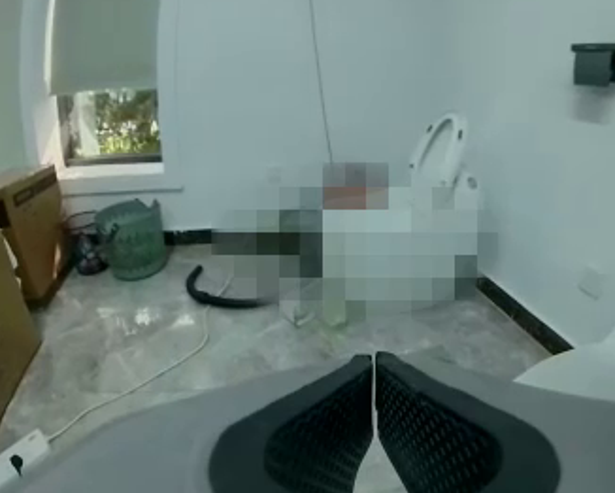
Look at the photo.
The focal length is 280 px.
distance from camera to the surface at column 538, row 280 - 0.9 meters
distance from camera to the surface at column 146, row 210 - 1.4 meters
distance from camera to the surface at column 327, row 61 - 1.3 meters
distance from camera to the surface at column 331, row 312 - 1.1 meters
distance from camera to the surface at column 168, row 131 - 1.4 meters
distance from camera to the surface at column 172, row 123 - 1.4 meters
